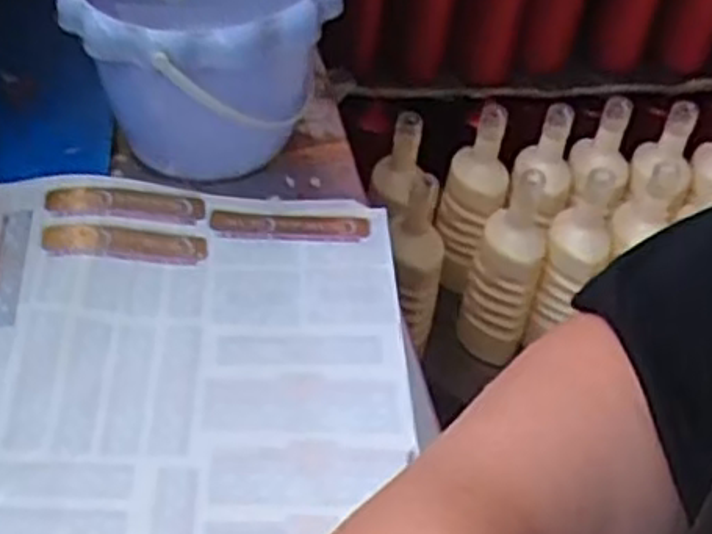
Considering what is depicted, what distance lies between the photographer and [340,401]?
461mm

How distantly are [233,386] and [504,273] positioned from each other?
76.0 centimetres

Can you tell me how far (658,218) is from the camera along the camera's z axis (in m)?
1.208

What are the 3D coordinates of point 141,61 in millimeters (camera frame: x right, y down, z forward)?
(-112, -106, 488)

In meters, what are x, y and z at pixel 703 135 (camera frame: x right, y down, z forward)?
(0.439, -0.164, 1.278)

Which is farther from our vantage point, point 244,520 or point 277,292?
point 277,292

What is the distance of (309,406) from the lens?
45.5 centimetres

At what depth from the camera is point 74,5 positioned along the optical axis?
19.58 inches

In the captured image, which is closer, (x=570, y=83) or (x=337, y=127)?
(x=337, y=127)

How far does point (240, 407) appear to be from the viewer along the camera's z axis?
45.0 centimetres

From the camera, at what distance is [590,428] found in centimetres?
29.9

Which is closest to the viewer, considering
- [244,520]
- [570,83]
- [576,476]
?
[576,476]

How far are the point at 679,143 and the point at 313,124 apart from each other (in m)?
0.784

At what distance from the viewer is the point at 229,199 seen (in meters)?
0.564

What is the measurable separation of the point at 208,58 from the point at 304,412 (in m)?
0.188

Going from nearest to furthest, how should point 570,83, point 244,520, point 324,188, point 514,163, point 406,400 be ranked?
point 244,520
point 406,400
point 324,188
point 514,163
point 570,83

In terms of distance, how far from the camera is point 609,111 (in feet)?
4.162

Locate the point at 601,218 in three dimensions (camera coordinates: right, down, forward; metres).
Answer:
(0.291, -0.056, 1.176)

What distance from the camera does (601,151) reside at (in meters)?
1.260

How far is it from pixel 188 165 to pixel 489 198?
766 mm

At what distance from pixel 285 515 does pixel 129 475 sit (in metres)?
0.075

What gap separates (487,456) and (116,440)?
0.213m

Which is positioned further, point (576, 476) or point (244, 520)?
point (244, 520)
